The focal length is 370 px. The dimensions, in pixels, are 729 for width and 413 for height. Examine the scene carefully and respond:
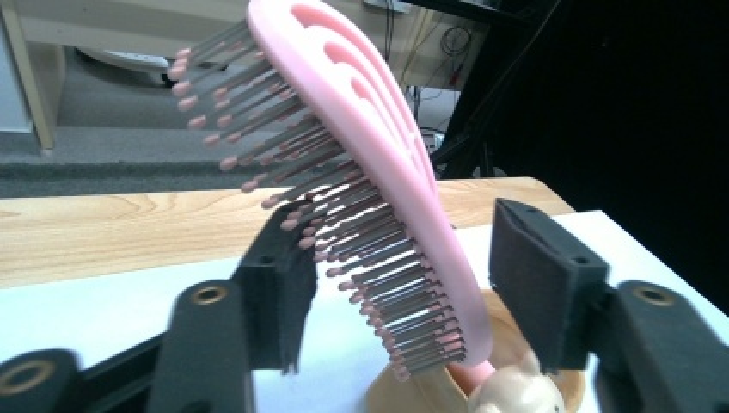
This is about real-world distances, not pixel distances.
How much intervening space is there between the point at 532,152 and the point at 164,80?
1.549 m

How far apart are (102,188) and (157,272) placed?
107.5cm

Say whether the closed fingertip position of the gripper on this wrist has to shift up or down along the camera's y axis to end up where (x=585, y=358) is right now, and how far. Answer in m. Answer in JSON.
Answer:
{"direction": "down", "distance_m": 0.024}

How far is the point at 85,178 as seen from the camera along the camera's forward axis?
43.18 inches

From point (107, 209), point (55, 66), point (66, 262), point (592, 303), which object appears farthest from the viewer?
point (55, 66)

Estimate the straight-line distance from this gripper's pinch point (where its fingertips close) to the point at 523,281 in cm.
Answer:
3.9

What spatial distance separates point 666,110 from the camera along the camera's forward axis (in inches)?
39.33

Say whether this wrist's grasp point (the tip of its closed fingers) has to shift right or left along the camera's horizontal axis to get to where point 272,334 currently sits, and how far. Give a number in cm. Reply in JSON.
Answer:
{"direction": "left", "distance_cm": 2.8}

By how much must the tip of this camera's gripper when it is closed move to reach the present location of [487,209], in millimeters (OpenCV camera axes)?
(135, -5, 327)

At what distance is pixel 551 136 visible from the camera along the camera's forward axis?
1.324 m

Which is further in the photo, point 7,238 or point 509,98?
point 509,98

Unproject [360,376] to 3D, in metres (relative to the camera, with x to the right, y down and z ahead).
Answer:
(-0.003, 0.099, 0.217)

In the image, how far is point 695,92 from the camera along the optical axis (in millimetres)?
943

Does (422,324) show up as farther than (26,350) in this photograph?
No

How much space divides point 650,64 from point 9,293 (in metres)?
1.365

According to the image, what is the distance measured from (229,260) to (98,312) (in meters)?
0.076

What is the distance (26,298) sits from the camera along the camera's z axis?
19.4 cm

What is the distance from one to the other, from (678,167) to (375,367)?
44.59 inches

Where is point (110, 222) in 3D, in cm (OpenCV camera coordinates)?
(-18.4, 1.2, 26.9)

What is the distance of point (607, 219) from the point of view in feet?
1.542

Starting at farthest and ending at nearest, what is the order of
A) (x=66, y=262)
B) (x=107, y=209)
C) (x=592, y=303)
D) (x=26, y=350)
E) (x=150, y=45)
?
(x=150, y=45) > (x=107, y=209) > (x=66, y=262) > (x=26, y=350) > (x=592, y=303)

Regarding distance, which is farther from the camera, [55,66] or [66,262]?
[55,66]

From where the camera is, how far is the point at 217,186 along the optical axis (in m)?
1.233

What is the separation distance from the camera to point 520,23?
1.199 metres

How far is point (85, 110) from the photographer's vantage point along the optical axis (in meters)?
1.319

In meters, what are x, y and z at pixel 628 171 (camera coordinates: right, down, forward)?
(0.774, -0.105, 1.088)

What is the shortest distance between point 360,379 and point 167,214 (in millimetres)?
194
